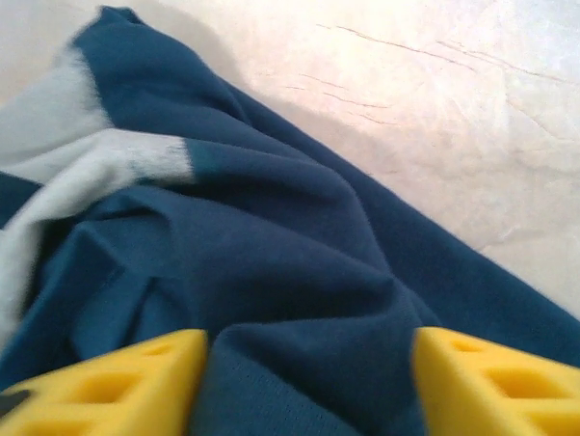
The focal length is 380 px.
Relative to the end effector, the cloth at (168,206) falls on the left.
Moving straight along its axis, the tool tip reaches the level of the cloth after 0.027 meters.
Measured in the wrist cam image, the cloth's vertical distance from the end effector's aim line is 0.025 meters up.
